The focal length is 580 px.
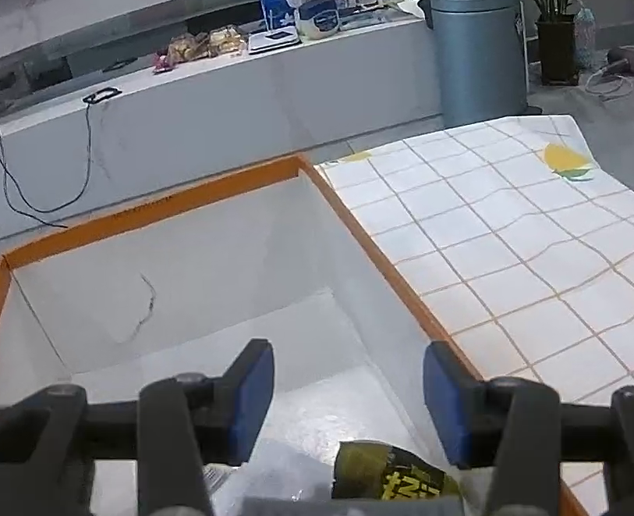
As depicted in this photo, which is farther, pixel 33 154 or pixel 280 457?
pixel 33 154

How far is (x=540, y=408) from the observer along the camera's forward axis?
86mm

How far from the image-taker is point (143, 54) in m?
1.650

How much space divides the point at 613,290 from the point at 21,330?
14.62 inches

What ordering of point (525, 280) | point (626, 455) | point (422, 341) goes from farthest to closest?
point (525, 280)
point (422, 341)
point (626, 455)

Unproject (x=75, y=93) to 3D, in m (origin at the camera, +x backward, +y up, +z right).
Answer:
(-1.559, 0.466, -0.710)

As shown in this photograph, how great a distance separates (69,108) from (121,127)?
0.540 feet

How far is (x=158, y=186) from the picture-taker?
1566 mm

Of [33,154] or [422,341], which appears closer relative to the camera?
[422,341]

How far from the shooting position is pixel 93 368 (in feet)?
1.262

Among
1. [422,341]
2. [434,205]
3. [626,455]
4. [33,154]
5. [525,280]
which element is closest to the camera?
[626,455]

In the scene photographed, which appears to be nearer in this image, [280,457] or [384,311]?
[384,311]

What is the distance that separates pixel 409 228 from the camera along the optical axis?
1.529 ft

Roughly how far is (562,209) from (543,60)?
4.612 feet

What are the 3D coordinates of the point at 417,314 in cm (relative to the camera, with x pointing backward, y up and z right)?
(-22.1, -2.2, 3.8)

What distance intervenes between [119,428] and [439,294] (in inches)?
12.82

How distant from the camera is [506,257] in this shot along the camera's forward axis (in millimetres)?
405

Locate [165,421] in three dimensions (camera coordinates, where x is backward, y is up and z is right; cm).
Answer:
(-8.5, -2.5, -2.3)

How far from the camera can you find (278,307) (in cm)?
40.6

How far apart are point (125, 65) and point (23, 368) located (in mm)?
1544

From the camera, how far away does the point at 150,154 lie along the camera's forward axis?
1516 mm

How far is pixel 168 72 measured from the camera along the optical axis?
4.965 ft
